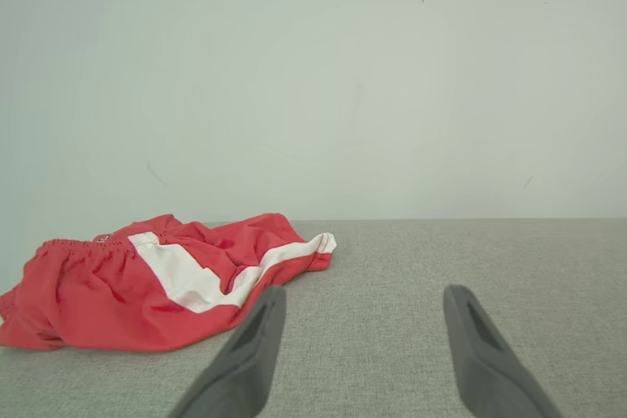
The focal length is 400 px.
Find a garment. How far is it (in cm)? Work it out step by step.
Position in the image: (152, 287)
Edges: (3, 318), (336, 245)
Span in pixels = sqrt((336 - 3)**2 + (318 - 245)**2) = 341 px
True span ~ 26.6 cm
Depth = focal length * true span / span in pixels = 400 * 26.6 / 341 = 31.2 cm
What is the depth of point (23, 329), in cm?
28.0
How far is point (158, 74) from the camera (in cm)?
54.6
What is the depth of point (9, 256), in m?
0.664
